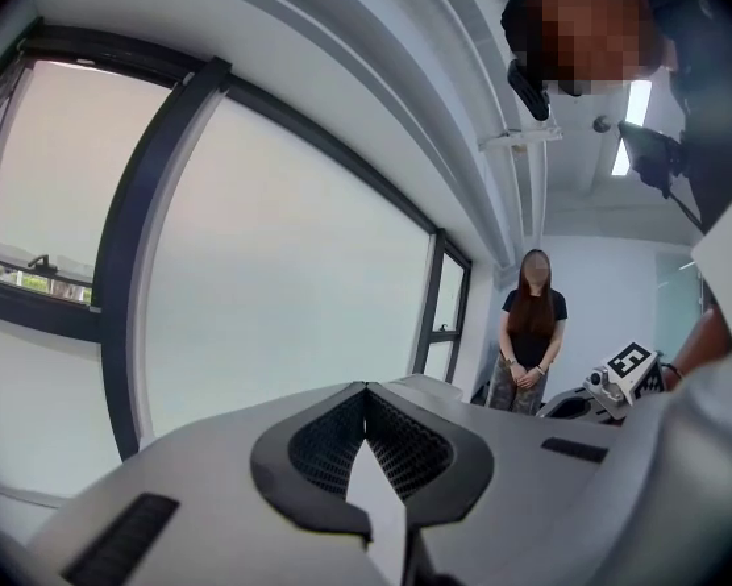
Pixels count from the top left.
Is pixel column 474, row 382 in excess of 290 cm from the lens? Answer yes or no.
no
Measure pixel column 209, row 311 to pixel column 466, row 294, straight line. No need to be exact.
225 cm
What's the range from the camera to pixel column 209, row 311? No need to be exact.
55 cm
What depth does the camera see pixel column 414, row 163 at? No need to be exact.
81 cm
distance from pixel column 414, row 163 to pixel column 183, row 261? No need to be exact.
100 cm
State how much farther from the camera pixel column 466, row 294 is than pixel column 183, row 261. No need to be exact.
162 cm
